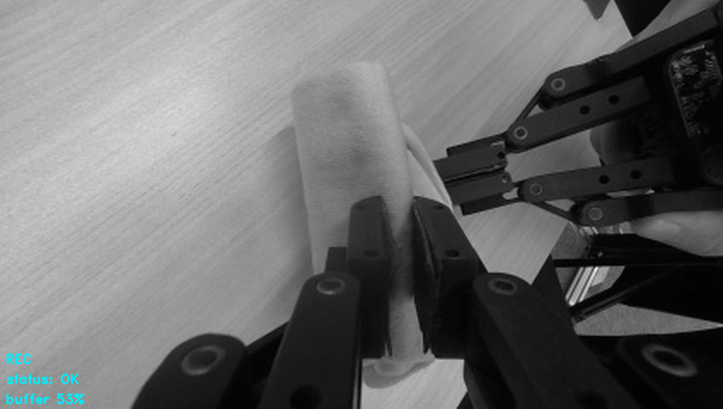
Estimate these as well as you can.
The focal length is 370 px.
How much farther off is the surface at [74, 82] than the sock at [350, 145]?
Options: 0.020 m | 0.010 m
0.020 m
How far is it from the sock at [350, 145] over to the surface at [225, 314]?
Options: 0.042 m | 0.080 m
0.080 m
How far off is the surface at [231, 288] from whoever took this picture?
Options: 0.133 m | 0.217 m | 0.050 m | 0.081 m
0.133 m
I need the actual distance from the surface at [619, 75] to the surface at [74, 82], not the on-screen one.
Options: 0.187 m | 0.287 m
0.187 m
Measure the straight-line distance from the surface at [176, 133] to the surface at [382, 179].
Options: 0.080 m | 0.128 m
0.080 m
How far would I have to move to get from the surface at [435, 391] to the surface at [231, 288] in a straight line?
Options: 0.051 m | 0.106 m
0.106 m
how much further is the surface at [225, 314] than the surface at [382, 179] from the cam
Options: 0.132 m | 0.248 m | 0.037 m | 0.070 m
0.037 m
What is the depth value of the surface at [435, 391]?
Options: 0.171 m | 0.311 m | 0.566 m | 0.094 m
0.171 m
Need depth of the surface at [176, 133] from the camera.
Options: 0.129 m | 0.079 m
0.129 m
